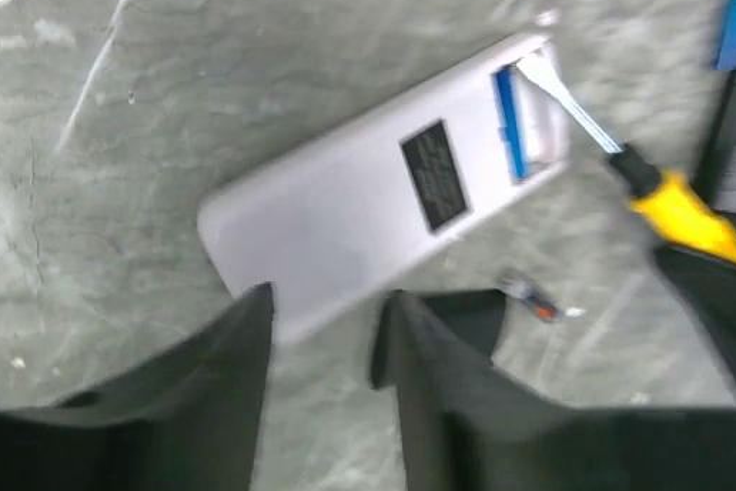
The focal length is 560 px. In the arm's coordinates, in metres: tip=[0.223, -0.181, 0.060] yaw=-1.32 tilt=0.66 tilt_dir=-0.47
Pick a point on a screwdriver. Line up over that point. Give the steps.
Screwdriver: at (662, 197)
Going straight down, the gripper lands at: (295, 258)
Offset right in the picture ≈ 0.127 m
Offset up in the picture ≈ 0.011 m
Picture right, in the arm's axes = (cos(yaw), sin(yaw)) = (cos(-1.32), sin(-1.32)) = (0.248, -0.969)
Picture up, in the arm's axes = (-sin(yaw), cos(yaw)) = (0.969, 0.248)
Move = offset right × picture right + offset up × picture up = 0.127 × (0.248, -0.969) + 0.011 × (0.969, 0.248) = (0.042, -0.120) m
Target = tip + move = (0.223, -0.181) + (0.042, -0.120) = (0.265, -0.301) m
Distance to move = √(0.042² + (-0.120)²) = 0.127 m
Lined up to begin with (within 0.02 m)? 0.127 ≥ 0.02, so no
